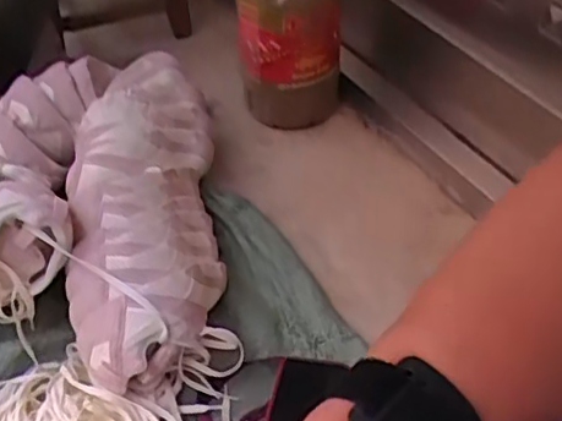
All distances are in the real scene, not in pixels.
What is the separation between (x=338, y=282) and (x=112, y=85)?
1.409 ft

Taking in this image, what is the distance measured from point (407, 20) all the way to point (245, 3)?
11.24 inches

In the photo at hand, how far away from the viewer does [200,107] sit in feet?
3.519

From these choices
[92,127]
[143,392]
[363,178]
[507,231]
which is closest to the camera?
[507,231]

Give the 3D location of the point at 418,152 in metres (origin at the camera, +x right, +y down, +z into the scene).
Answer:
(0.217, -0.092, 1.166)

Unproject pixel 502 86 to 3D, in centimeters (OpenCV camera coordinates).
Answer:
(32.6, -18.3, 109.0)

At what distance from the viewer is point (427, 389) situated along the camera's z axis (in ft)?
0.842

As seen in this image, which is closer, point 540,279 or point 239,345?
point 540,279

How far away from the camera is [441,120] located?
1197mm

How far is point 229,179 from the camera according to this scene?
3.688ft

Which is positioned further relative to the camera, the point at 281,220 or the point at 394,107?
the point at 394,107

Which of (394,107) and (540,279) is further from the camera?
(394,107)

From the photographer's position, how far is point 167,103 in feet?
3.399

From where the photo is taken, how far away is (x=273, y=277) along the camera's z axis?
95.5 cm

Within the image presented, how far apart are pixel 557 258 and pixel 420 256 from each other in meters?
0.744

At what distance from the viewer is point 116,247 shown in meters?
0.827

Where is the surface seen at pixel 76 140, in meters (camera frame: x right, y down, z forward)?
(-0.278, -0.096, 0.989)

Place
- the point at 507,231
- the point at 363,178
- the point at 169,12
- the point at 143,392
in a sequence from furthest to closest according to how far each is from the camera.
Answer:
the point at 169,12 → the point at 363,178 → the point at 143,392 → the point at 507,231

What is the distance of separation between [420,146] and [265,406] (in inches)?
21.20

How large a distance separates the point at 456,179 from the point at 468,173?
0.023 meters

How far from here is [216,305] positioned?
91.1cm

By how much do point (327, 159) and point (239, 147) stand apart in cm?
14.4

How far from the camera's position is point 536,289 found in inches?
11.13
